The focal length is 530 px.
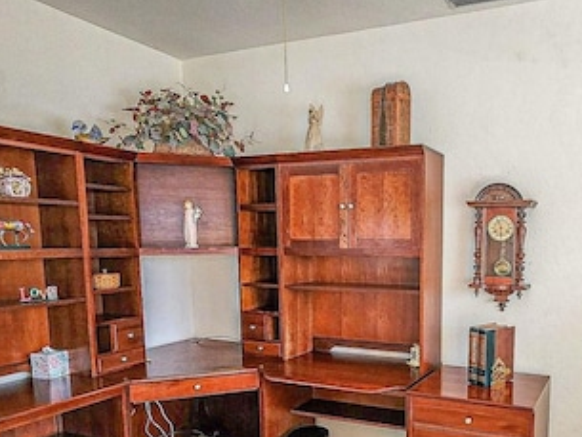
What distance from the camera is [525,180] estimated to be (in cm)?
278

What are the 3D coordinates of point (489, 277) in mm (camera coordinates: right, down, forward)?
(1098, 323, 2785)

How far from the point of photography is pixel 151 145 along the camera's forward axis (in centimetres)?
338

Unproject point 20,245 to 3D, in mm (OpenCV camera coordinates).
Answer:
(-1335, 167, 3059)

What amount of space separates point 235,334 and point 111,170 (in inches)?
54.4

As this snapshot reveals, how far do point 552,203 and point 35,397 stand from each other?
273 centimetres

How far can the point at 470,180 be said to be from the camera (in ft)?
9.71

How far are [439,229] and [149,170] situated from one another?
1723 millimetres

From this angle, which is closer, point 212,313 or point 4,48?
point 4,48

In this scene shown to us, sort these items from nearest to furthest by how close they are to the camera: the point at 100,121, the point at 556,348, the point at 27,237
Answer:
1. the point at 556,348
2. the point at 27,237
3. the point at 100,121

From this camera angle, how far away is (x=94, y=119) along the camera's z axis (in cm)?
365

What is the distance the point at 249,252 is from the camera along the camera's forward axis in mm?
3383

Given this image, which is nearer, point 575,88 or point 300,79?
point 575,88

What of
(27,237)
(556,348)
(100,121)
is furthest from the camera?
(100,121)

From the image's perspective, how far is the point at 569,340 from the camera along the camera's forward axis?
260cm

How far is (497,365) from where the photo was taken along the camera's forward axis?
8.19ft

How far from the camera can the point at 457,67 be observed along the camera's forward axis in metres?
3.03

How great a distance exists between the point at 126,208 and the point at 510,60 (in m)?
2.31

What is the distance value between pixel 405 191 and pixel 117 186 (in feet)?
5.47

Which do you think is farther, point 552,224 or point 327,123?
point 327,123

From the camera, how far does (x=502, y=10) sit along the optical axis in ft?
9.47

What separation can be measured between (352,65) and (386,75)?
24 cm

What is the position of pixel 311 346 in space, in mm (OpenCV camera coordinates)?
(147, 832, 3406)
